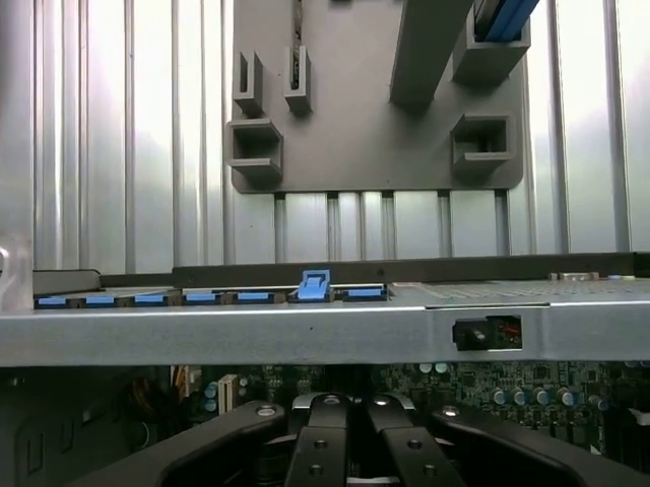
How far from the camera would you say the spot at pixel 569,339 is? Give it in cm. 11.6
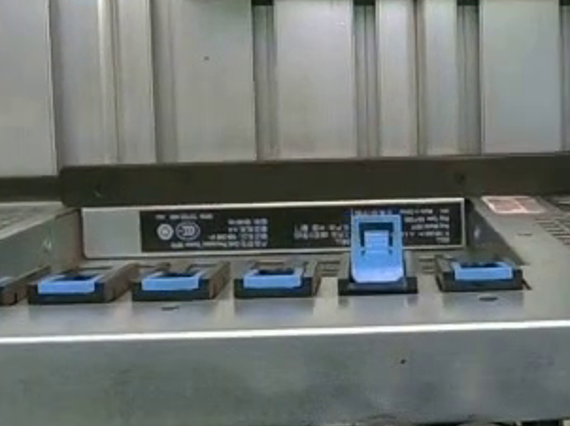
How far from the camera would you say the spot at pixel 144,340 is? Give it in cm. 13.2
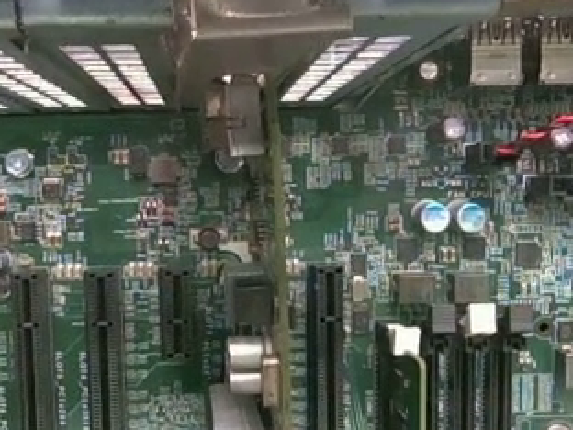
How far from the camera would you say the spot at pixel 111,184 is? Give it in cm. 20.2
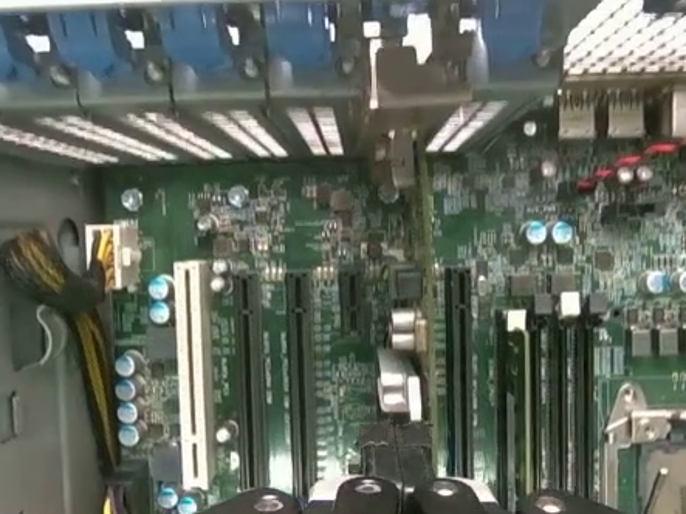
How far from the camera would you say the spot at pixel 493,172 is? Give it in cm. 24.0
